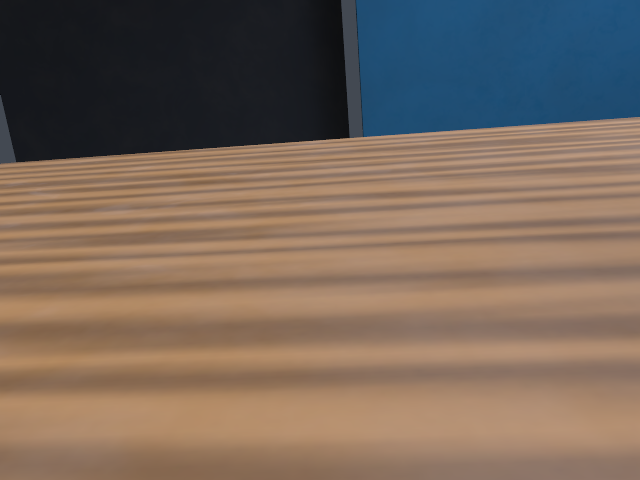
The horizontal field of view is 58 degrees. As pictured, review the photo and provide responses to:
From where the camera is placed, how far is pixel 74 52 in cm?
228.9

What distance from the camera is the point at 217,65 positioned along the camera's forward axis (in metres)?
2.281

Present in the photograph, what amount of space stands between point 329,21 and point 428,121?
1.824ft

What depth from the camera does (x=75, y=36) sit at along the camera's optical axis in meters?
2.271

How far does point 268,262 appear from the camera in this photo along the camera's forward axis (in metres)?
0.219

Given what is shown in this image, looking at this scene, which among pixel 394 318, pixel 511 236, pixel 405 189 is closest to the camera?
pixel 394 318

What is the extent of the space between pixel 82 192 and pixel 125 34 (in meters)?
2.113

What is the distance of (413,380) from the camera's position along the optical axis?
5.19 inches

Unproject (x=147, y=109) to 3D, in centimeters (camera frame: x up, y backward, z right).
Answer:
(52.7, -234.3, -69.7)

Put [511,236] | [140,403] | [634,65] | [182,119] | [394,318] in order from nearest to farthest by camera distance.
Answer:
[140,403] < [394,318] < [511,236] < [634,65] < [182,119]

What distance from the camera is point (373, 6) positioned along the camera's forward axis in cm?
198.0

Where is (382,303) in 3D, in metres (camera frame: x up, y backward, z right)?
(-0.019, -0.174, 0.019)

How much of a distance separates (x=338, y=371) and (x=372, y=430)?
0.081 ft

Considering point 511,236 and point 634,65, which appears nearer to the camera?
point 511,236

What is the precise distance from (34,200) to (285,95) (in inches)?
79.07

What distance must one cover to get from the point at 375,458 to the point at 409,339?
1.89 inches

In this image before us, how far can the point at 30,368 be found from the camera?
15.2 cm

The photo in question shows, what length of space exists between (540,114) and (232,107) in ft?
3.836

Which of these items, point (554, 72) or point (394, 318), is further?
point (554, 72)

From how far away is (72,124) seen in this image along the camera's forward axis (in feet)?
7.788

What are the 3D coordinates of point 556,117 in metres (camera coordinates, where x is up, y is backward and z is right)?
(0.436, -2.064, 0.842)

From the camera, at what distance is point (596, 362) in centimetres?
13.3
